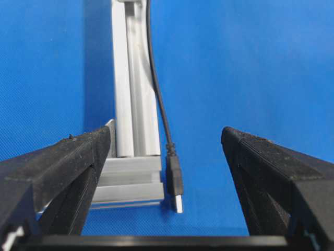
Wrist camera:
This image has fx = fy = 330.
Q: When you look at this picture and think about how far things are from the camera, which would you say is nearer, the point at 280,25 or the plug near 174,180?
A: The plug near 174,180, by the look of it.
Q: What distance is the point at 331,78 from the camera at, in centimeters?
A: Maybe 31.9 centimeters.
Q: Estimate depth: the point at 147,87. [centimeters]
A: Somewhere near 25.0 centimeters.
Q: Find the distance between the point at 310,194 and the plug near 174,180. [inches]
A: I get 6.3 inches.
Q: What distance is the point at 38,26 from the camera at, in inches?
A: Its depth is about 11.1 inches.
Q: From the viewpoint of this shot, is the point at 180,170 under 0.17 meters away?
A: no
